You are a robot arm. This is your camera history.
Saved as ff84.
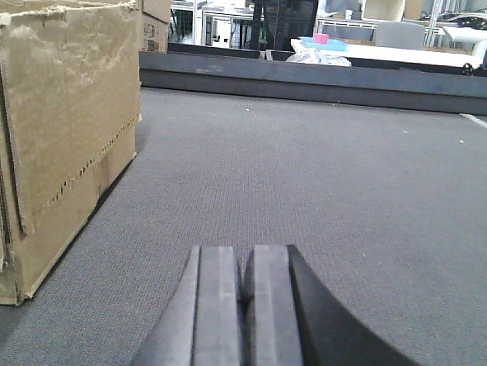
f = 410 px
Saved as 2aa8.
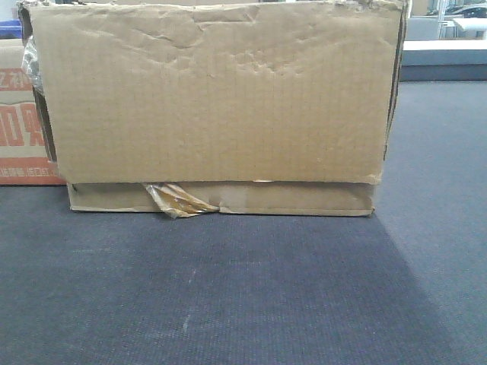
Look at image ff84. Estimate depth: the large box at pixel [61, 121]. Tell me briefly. About 310 mm from the camera.
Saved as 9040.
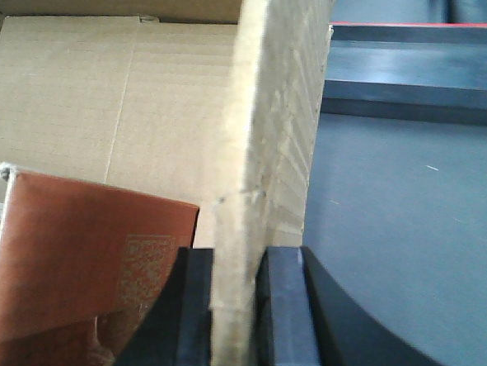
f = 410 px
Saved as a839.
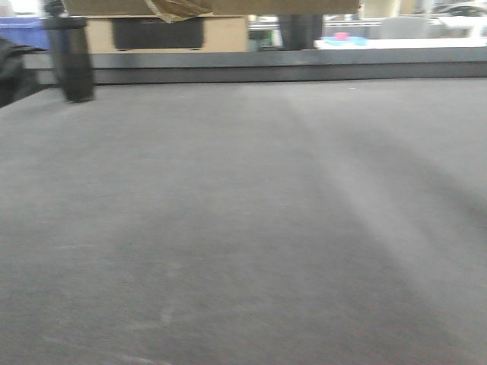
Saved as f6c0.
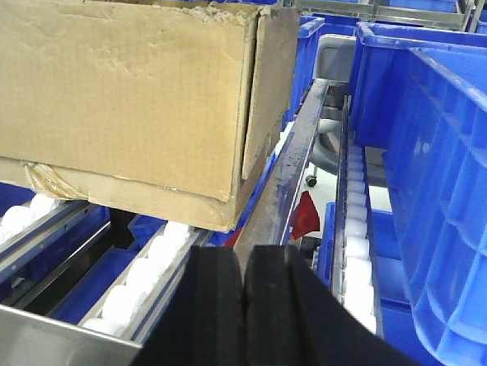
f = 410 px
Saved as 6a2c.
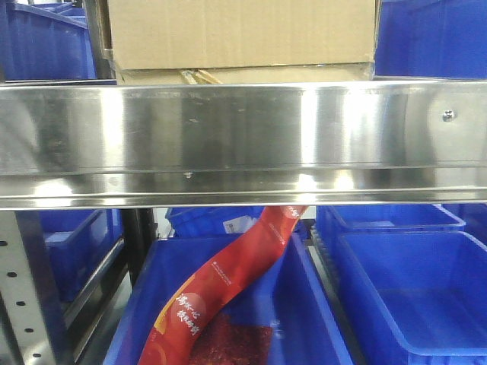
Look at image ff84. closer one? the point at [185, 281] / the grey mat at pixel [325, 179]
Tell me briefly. I'd say the point at [185, 281].
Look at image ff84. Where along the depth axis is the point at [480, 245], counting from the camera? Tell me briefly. Depth: 421 mm.
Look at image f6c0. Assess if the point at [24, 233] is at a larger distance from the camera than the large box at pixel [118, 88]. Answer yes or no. yes
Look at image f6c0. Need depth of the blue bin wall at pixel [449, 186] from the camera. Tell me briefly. About 291 mm.
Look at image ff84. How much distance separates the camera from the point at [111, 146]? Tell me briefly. The point at [111, 146] sits about 441 mm away.
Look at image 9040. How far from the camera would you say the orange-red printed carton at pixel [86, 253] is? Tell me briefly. Estimated at 157 mm.
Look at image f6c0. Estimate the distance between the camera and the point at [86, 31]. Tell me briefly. I'd say 307 mm.
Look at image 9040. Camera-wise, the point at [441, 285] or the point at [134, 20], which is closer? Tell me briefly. It looks like the point at [134, 20] is nearer.
